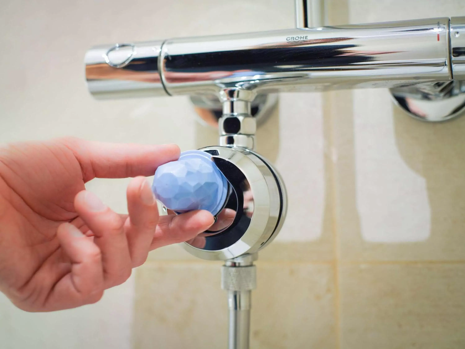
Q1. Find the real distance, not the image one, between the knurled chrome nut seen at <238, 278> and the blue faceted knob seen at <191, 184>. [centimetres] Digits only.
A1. 9.9

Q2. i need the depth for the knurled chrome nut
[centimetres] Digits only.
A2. 37.4

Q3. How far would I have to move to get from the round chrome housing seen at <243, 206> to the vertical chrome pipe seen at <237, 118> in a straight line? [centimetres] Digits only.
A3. 7.0

